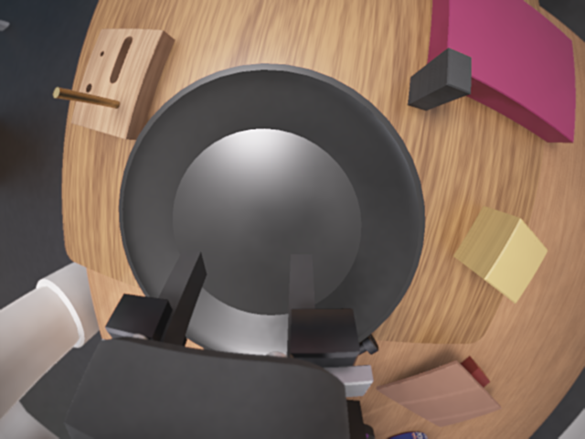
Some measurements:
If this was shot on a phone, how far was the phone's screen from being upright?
Approximately 77 deg
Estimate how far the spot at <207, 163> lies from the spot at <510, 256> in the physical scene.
Approximately 0.21 meters
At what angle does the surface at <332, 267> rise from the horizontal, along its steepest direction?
Approximately 0 deg
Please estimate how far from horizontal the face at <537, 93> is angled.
Approximately 0 deg
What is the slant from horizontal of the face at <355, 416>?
Approximately 90 deg
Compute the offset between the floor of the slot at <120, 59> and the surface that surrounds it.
Approximately 0.01 meters
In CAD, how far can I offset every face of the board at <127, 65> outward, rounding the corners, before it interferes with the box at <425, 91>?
Approximately 0.17 meters
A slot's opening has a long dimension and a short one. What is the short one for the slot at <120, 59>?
Approximately 0.01 meters
